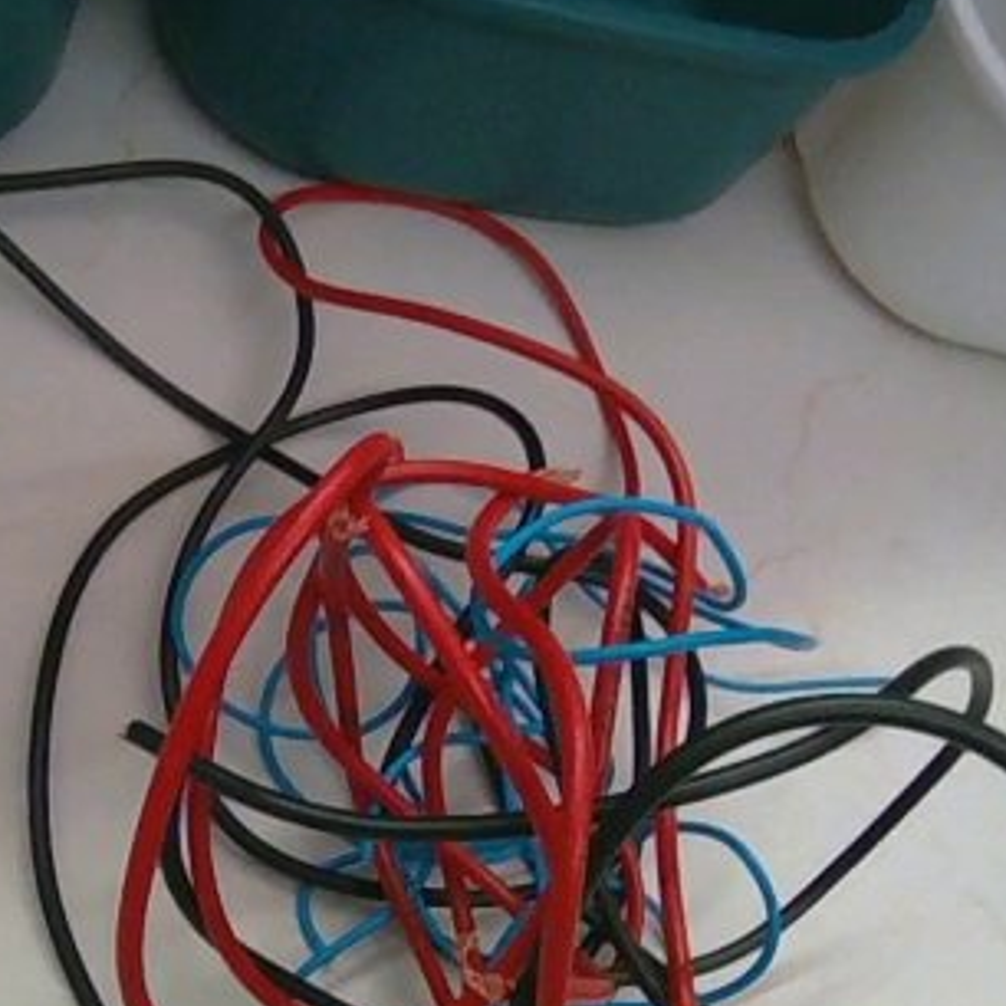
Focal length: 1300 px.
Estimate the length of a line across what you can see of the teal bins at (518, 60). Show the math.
Actual size: about 14.2 cm
Endpoints: (166, 60), (886, 60)
Apparent size = 886 - 166 = 720 px
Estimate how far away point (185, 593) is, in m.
0.22
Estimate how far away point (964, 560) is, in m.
0.30
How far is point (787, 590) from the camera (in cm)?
27.7
